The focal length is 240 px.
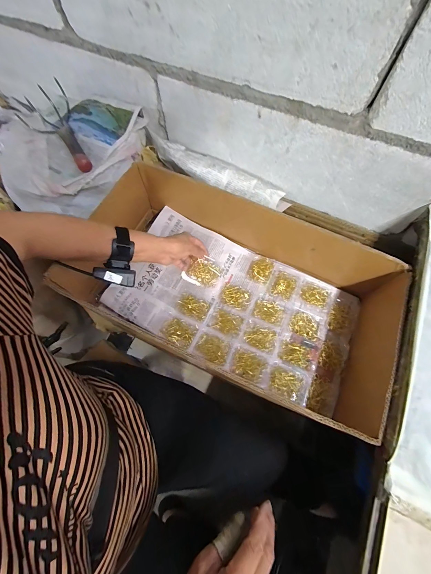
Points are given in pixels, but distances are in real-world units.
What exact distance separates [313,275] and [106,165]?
1.728ft

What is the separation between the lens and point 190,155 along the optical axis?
0.563m

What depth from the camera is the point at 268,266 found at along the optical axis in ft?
1.976

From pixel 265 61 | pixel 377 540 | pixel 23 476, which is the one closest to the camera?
pixel 23 476

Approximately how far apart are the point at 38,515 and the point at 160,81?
2.261ft

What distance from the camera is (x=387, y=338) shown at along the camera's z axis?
50.6 centimetres

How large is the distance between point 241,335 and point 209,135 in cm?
46.8

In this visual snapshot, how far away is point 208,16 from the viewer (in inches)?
15.36

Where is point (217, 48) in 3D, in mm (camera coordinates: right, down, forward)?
(3, -413, 420)

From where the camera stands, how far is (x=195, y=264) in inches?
21.67

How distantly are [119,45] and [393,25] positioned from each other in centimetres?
47.4

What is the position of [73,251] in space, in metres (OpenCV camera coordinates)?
(-0.215, -0.053, 0.367)

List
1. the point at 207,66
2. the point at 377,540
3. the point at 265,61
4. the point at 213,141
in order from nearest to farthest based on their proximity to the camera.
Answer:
the point at 377,540 → the point at 265,61 → the point at 207,66 → the point at 213,141

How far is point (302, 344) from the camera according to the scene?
1.754 ft

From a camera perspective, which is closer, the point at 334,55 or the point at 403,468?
the point at 403,468

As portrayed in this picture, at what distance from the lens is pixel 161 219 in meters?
0.606

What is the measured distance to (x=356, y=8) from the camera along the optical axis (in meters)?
0.311

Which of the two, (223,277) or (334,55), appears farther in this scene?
(223,277)

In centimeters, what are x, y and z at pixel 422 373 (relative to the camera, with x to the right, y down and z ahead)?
(30.9, 12.9, 36.2)

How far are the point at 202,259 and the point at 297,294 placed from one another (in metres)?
0.245

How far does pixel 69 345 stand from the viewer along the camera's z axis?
3.483 ft

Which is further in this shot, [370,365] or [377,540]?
[370,365]

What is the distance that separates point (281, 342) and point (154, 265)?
34.5cm
